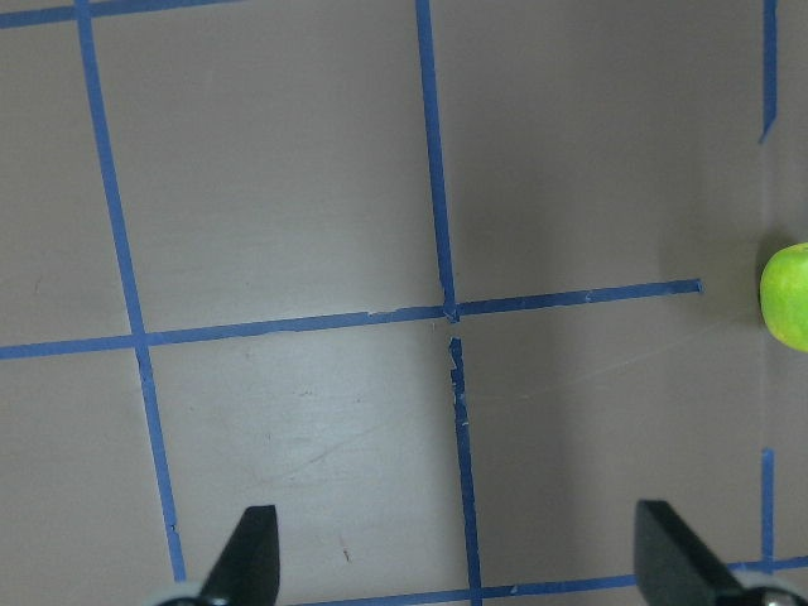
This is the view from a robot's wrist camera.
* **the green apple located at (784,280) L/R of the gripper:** Right
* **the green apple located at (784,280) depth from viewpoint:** 402 mm
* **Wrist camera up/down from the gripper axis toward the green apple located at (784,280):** Up
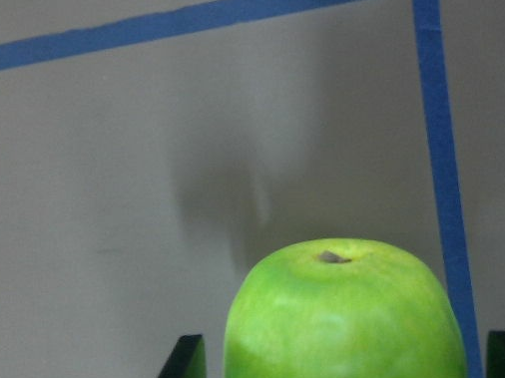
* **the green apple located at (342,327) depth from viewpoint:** 150 mm
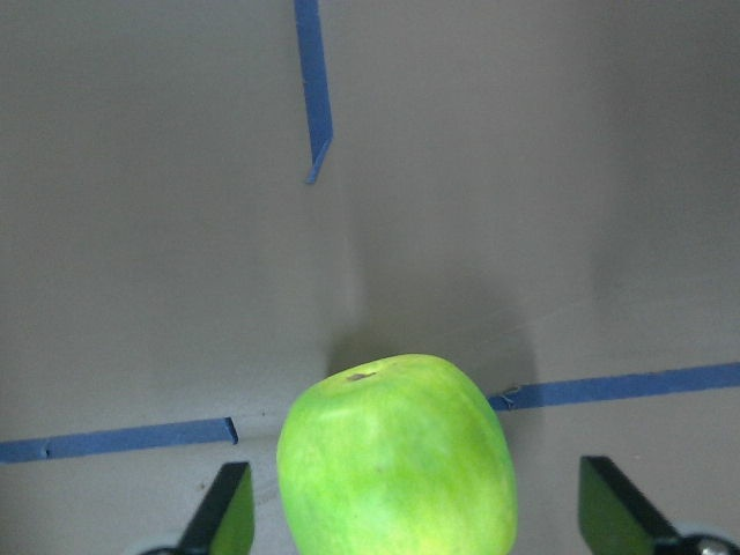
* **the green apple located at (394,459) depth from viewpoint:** 173 mm
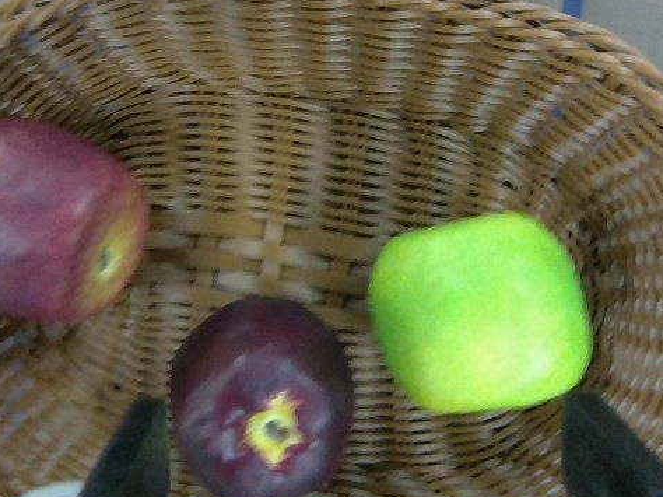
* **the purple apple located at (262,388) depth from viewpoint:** 232 mm
